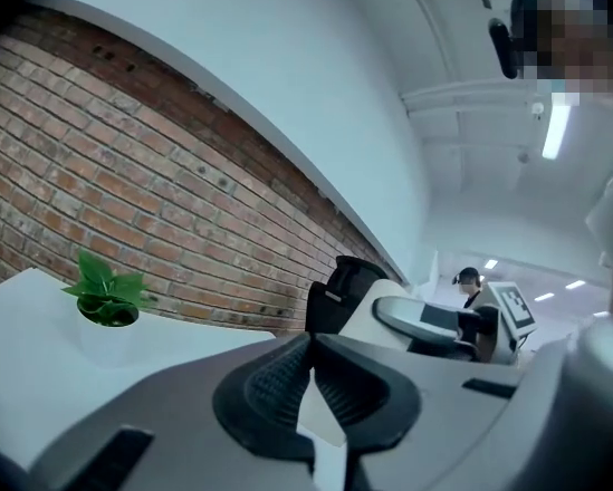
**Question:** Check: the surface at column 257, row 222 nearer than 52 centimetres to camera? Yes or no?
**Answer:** No.

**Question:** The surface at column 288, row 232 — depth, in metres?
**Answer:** 0.807

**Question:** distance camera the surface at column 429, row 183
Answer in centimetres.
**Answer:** 214.3

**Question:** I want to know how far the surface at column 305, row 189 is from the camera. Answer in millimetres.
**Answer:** 828

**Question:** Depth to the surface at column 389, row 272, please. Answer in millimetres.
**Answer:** 1786

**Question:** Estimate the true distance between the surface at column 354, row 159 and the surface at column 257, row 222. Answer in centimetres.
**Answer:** 61.1

